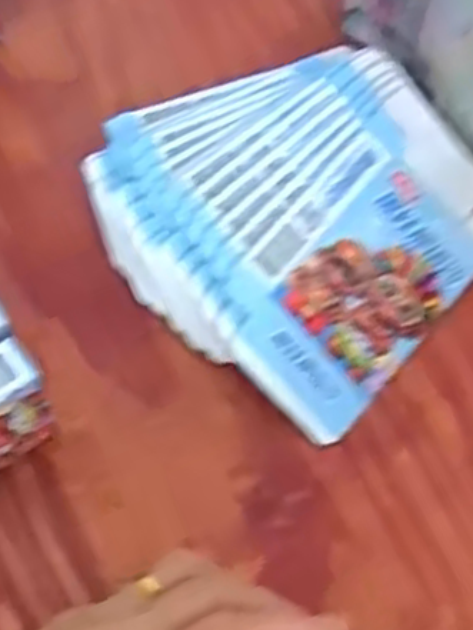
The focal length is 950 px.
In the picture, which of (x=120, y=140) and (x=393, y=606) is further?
(x=120, y=140)

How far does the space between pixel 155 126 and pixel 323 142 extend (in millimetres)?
80

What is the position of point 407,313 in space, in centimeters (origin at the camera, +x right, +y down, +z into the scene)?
(7.5, -0.1, 43.5)

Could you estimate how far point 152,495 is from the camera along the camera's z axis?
405mm

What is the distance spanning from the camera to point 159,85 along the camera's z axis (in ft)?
1.654

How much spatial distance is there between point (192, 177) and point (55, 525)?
0.164 metres

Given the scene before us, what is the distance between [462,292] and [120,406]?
0.163m

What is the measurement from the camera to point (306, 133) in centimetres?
43.7

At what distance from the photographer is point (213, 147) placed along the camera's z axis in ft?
1.438

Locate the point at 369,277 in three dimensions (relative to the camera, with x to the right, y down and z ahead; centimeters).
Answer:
(5.8, -1.6, 42.9)

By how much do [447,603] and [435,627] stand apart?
1.1cm

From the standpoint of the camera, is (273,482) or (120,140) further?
(120,140)

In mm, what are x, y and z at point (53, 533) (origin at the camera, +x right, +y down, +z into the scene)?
(-77, 93, 399)

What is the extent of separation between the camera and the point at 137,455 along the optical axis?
41.0cm

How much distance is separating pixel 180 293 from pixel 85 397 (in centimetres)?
6.3

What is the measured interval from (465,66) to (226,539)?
0.227 m

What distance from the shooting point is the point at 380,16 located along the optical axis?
469 millimetres

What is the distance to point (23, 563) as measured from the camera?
15.43 inches

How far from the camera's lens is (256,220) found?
0.420m

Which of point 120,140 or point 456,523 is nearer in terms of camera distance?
point 456,523

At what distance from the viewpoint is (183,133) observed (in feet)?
1.467
